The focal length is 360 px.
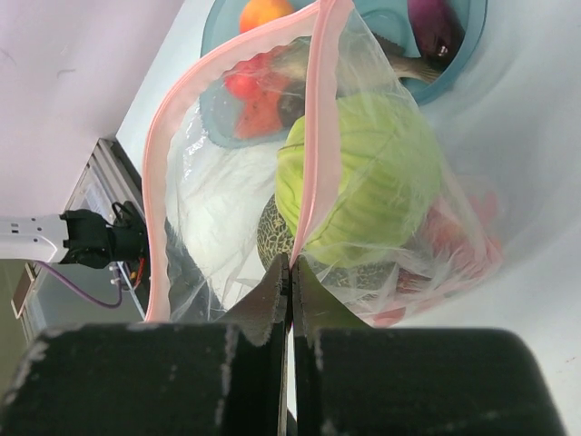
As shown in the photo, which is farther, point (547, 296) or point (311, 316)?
point (547, 296)

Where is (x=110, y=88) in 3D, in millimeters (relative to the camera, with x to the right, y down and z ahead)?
(-396, -269, 771)

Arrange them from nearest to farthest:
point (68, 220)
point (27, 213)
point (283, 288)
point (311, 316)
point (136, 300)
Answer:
point (311, 316)
point (283, 288)
point (68, 220)
point (136, 300)
point (27, 213)

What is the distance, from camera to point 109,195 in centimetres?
77.5

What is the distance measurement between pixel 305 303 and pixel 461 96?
361 millimetres

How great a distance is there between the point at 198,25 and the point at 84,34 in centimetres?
22.2

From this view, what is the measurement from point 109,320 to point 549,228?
761 mm

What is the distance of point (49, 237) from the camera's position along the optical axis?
52.7 cm

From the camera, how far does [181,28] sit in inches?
27.00

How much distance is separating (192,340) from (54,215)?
62.7cm

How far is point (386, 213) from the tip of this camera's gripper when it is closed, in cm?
4.5

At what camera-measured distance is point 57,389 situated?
32 millimetres

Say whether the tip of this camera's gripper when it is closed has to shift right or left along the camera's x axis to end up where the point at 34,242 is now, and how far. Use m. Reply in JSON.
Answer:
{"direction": "left", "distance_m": 0.374}

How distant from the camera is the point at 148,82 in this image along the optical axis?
733 mm

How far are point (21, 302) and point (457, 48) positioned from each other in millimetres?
1027

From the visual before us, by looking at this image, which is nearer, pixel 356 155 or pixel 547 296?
pixel 356 155

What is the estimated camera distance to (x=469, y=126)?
369 mm

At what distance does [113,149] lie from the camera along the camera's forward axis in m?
0.82

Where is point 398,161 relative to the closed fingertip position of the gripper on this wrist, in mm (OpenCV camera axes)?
(48, -40, 10)

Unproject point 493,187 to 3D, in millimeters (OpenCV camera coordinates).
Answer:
(195, -26, 351)

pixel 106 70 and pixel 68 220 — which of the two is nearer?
pixel 68 220

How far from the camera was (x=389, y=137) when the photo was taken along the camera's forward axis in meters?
0.16

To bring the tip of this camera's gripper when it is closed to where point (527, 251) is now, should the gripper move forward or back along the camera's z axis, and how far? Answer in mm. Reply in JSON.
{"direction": "forward", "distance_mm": 180}

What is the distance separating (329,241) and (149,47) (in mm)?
782

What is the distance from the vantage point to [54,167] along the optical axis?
2.689 ft

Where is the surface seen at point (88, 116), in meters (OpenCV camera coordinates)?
(-0.452, -0.213, 0.785)

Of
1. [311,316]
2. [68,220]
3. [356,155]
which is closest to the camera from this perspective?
[311,316]
